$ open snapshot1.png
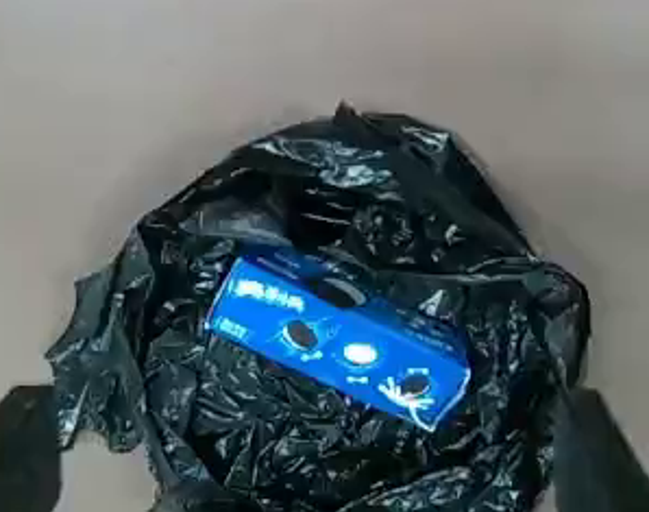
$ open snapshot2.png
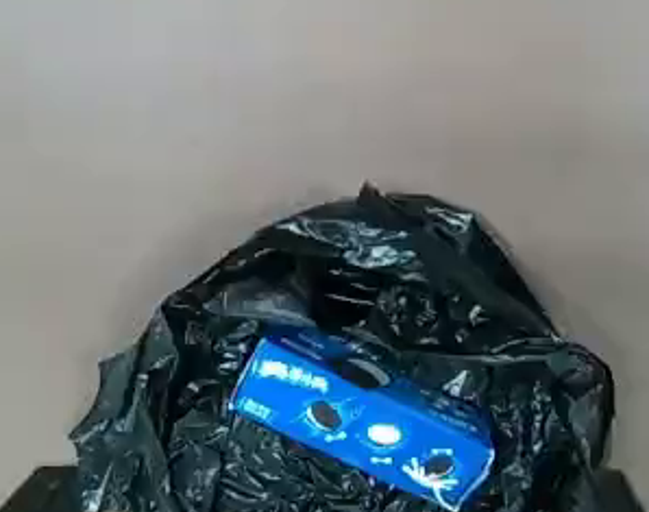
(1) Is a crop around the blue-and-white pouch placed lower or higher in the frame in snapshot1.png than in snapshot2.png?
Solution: higher
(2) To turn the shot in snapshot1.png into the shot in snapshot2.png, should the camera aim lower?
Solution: no
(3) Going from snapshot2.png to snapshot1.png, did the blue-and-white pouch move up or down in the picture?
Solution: up
